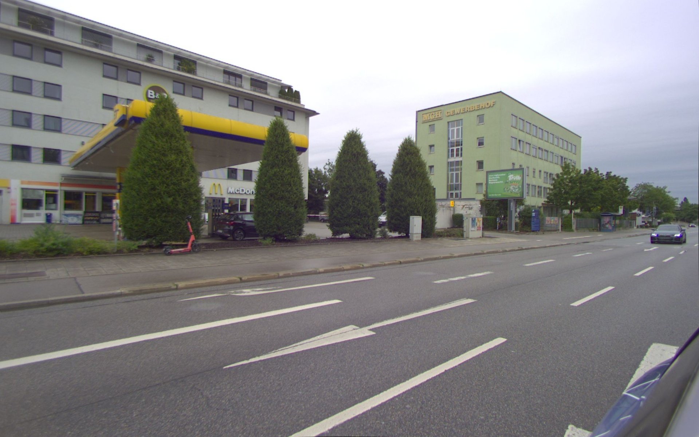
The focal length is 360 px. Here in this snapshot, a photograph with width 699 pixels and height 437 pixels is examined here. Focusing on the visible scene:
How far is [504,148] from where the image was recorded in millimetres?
52057

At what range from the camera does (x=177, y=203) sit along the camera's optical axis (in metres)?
12.4

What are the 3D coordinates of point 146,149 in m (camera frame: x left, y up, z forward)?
(6.79, 2.13, 12.35)

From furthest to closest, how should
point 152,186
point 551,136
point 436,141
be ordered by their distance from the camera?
point 551,136 > point 436,141 > point 152,186

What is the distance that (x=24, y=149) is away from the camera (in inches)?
1289

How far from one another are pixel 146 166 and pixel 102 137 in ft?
30.1

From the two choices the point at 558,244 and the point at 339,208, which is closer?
the point at 339,208

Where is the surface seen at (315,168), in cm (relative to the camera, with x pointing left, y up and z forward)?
(502, 743, 6110)

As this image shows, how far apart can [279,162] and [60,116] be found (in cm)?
2736

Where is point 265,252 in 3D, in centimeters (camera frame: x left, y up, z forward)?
(287, -133, 1307)

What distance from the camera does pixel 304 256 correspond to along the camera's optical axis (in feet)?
41.2

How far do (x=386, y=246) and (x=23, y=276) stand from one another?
12.6m

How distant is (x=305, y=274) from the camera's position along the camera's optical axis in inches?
385

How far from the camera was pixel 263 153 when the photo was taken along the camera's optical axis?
53.3 feet

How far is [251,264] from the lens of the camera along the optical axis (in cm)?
1055

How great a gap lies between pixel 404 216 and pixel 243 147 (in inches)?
399

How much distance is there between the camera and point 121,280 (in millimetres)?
7942

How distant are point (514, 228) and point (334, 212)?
22215mm

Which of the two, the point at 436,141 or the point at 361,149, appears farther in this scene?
the point at 436,141

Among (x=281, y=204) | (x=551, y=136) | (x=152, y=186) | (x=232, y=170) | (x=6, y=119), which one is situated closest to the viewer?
(x=152, y=186)

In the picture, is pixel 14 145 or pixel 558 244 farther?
pixel 14 145

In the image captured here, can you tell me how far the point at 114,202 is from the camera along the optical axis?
37.5ft

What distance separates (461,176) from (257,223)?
5042cm
